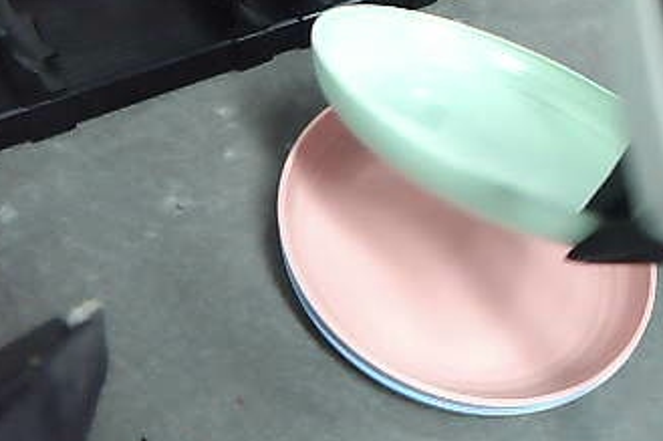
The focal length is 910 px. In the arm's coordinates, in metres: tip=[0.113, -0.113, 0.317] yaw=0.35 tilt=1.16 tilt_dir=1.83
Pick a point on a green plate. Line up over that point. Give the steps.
Green plate: at (510, 135)
Where the gripper would land: below the picture
Gap right in the picture ≈ 0.066 m
Gap up in the picture ≈ 0.230 m
Picture right, in the arm's axes = (cos(yaw), sin(yaw)) = (cos(0.35), sin(0.35)) = (0.939, 0.343)
Picture up, in the arm's axes = (-sin(yaw), cos(yaw)) = (-0.343, 0.939)
Move = gap right · picture right + gap up · picture up = 0.066 · (0.939, 0.343) + 0.230 · (-0.343, 0.939) = (-0.017, 0.239) m
Target = tip + move = (0.113, -0.113) + (-0.017, 0.239) = (0.096, 0.126) m
Distance to move = √((-0.017)² + 0.239²) = 0.240 m
Already lined up (within 0.02 m)? 0.240 ≥ 0.02, so no
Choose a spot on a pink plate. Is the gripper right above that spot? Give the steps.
Pink plate: at (470, 311)
Where the gripper would land: below the picture
Gap right in the picture ≈ 0.066 m
Gap up in the picture ≈ 0.192 m
Picture right, in the arm's axes = (cos(yaw), sin(yaw)) = (cos(0.35), sin(0.35)) = (0.939, 0.343)
Picture up, in the arm's axes = (-sin(yaw), cos(yaw)) = (-0.343, 0.939)
Move = gap right · picture right + gap up · picture up = 0.066 · (0.939, 0.343) + 0.192 · (-0.343, 0.939) = (-0.004, 0.203) m
Target = tip + move = (0.113, -0.113) + (-0.004, 0.203) = (0.109, 0.090) m
Distance to move = √((-0.004)² + 0.203²) = 0.203 m
Lined up (within 0.02 m)? 0.203 ≥ 0.02, so no
